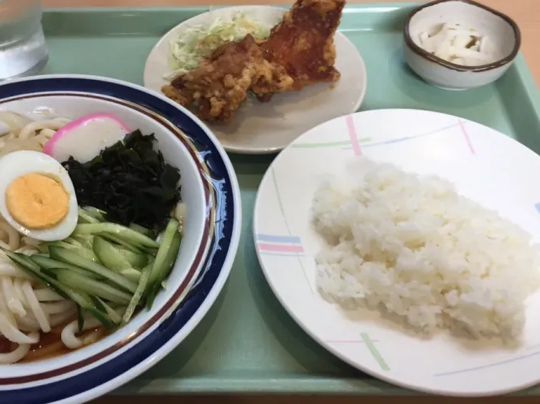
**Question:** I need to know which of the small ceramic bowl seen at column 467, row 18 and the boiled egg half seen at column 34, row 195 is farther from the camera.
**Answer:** small ceramic bowl

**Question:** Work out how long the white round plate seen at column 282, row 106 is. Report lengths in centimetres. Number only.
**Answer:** 16.1

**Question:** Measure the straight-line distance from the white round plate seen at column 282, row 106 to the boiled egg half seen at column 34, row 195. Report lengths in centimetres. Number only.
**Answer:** 20.0

